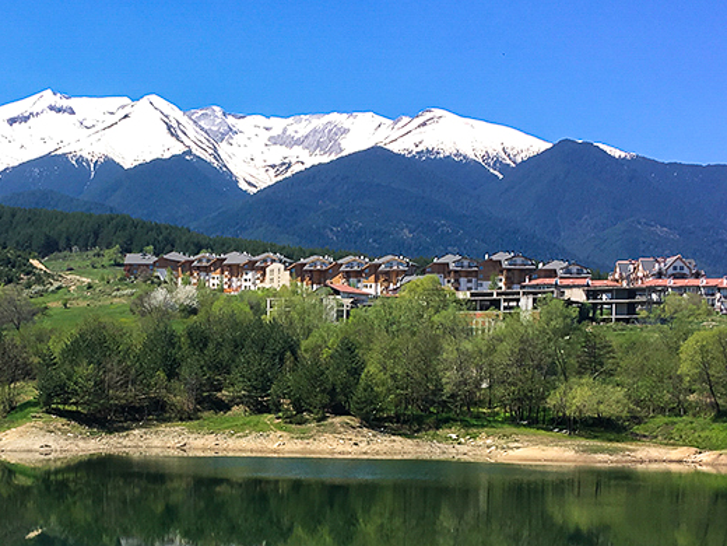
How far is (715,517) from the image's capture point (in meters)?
49.6

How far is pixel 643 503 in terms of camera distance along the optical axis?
54.4m

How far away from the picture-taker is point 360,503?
5213 centimetres

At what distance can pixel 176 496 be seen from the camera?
5362cm

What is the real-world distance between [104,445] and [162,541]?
1468 inches

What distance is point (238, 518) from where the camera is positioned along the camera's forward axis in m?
46.7

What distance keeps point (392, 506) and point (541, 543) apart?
11312mm

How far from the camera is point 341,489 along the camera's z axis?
57.7 metres

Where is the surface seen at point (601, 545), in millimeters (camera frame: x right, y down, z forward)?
(10297, 11910, 42099)

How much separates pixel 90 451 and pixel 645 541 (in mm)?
46495

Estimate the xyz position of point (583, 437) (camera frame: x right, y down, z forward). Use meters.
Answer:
(17.45, 13.39, 78.59)

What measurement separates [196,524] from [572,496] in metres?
23.4

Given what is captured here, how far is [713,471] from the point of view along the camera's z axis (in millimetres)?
69377

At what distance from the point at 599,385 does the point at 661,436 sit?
624cm

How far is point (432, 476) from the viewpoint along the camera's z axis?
210ft

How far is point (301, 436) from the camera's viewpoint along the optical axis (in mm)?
78377

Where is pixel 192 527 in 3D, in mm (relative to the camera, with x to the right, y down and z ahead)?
(-8111, 12054, 44066)

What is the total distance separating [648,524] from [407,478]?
19.2m
